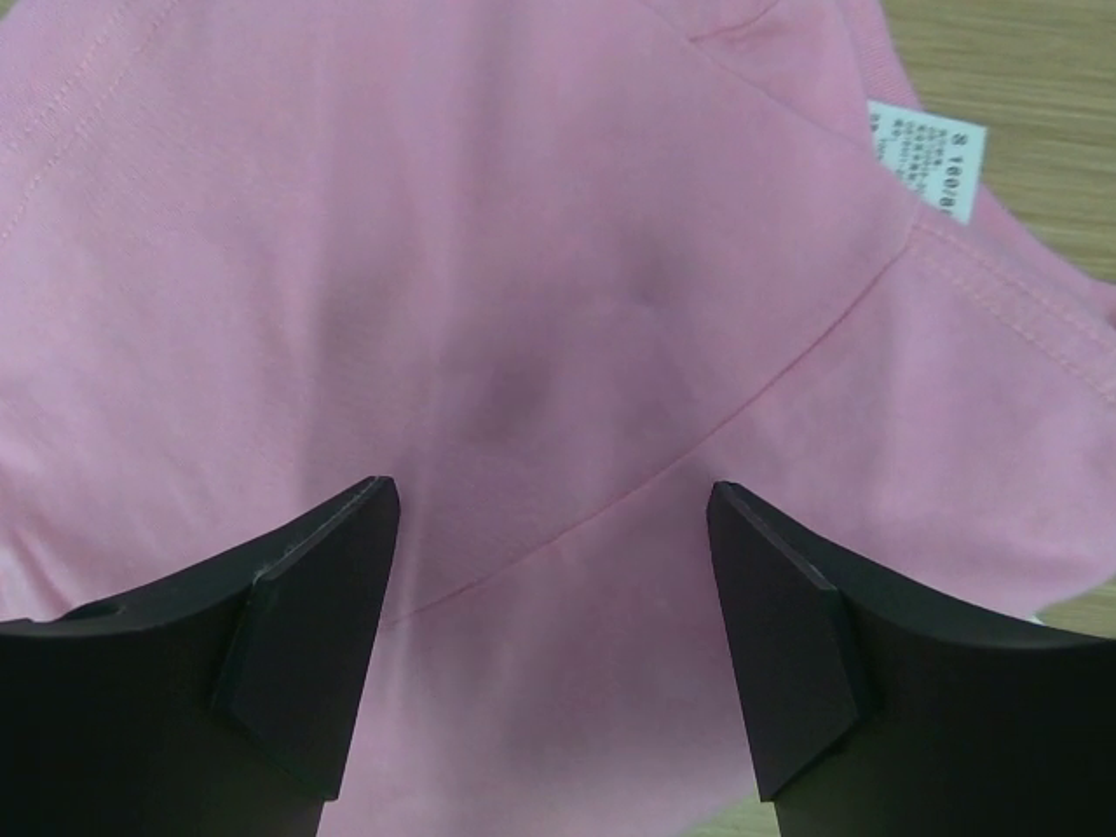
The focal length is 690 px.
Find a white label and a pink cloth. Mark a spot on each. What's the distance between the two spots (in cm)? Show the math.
White label: pixel (935, 152), depth ≈ 15.9 cm
Pink cloth: pixel (560, 265), depth ≈ 15.8 cm
Offset in the image plane ≈ 9.2 cm
Depth offset = 15.9 − 15.8 = 0.1 cm
Total distance = √(offset in the image plane² + depth offset²) = √(9.2² + 0.1²) = 9.2 cm
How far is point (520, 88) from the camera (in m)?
0.156
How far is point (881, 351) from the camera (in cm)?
16.1
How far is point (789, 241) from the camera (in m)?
0.159
